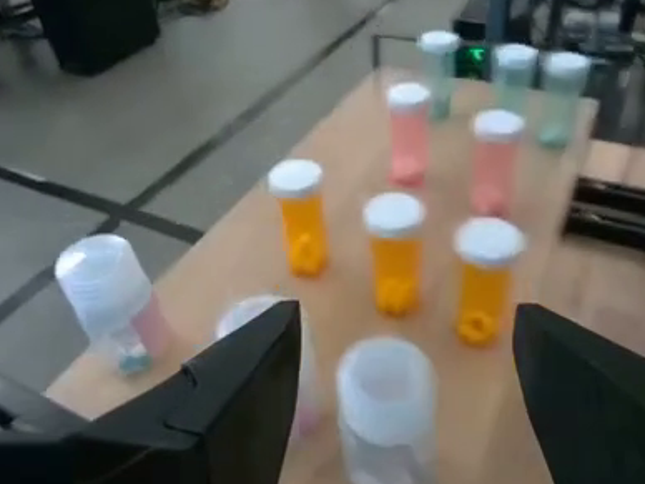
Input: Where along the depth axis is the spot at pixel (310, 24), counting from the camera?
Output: 3.45m
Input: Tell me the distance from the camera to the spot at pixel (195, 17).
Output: 3.75m
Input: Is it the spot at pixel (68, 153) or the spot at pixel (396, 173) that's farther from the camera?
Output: the spot at pixel (68, 153)
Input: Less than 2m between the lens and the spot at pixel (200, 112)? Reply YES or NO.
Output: NO
